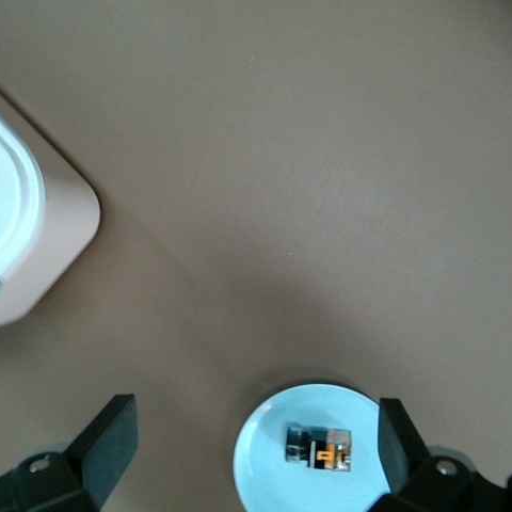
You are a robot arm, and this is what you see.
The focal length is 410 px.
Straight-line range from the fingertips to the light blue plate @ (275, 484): 34.3 cm.
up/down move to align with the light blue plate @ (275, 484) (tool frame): Down 22.1 cm.
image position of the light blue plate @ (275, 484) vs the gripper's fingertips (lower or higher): Lower.
